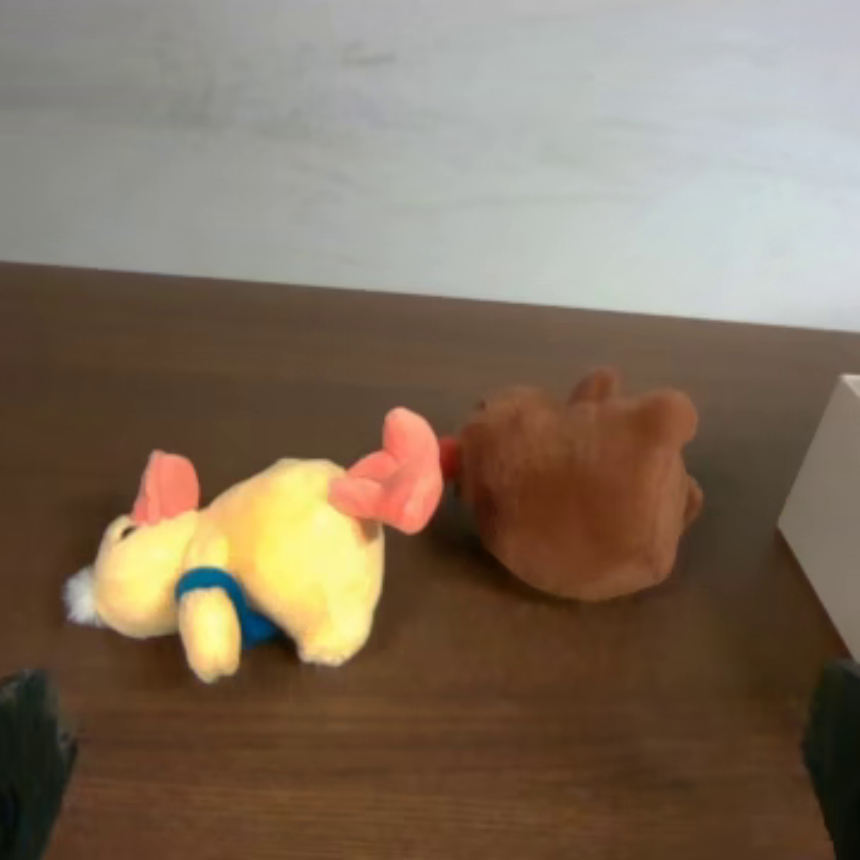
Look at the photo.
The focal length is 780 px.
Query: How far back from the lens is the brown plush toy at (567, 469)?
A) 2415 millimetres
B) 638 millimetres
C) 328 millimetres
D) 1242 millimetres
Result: C
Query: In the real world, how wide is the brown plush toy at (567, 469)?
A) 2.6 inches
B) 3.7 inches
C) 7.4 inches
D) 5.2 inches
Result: B
